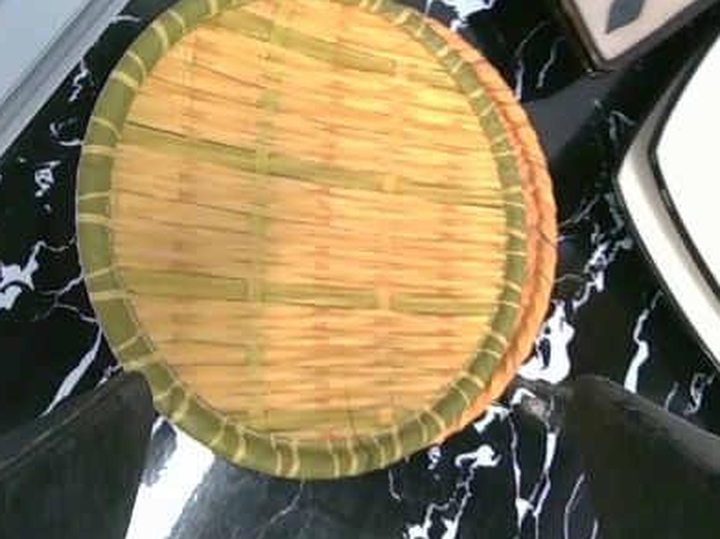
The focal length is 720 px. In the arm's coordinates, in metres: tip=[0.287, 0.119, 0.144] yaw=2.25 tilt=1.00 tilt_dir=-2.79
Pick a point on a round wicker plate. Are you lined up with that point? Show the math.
Round wicker plate: pixel (319, 232)
Spot straight below the gripper: (229, 371)
Gap right in the picture: about 0.035 m
Gap up in the picture: about 0.050 m
Picture right, in the arm's axes = (cos(yaw), sin(yaw)) = (cos(2.25), sin(2.25)) = (-0.628, 0.778)
Picture up, in the arm's axes = (-sin(yaw), cos(yaw)) = (-0.778, -0.628)
Move = gap right * picture right + gap up * picture up = 0.035 * (-0.628, 0.778) + 0.050 * (-0.778, -0.628) = (-0.061, -0.004) m
Target = tip + move = (0.287, 0.119) + (-0.061, -0.004) = (0.226, 0.115) m
Distance to move = sqrt((-0.061)^2 + (-0.004)^2) = 0.061 m
Lined up (within 0.02 m)? 0.061 >= 0.02, so no
